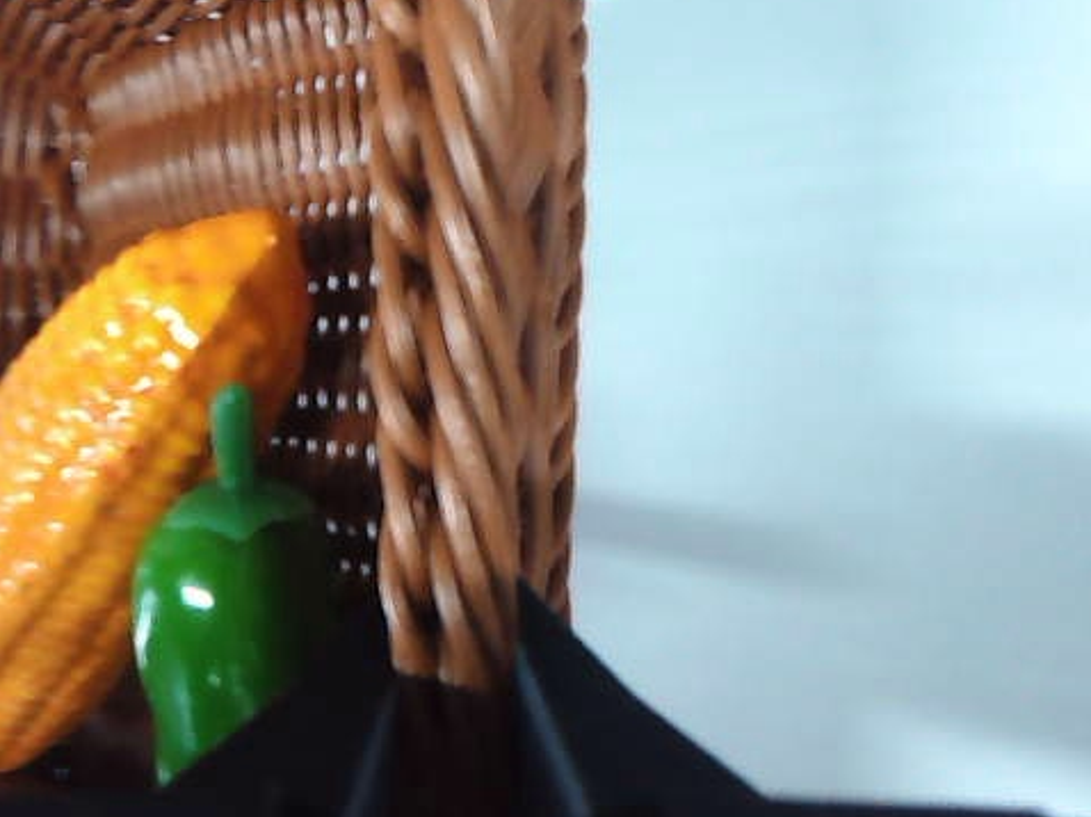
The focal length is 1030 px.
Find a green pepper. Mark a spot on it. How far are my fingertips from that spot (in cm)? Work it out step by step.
Where the fingertips would meet: at (462, 647), depth ≈ 12.3 cm
Green pepper: at (227, 599), depth ≈ 15.3 cm
Forward = object depth − fingertip depth = 15.3 − 12.3 = 3.0 cm
Right of the fingertips ≈ -3.5 cm
Down from the fingertips ≈ 0.0 cm
Total distance = √(forward² + right² + down²) = √(3.0² + (-3.5)² + 0.0²) = 4.6 cm
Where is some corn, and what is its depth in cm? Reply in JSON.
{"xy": [71, 510], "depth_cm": 16.8}
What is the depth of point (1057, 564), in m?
0.217
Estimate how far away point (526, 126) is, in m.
0.108
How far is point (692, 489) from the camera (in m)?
0.269
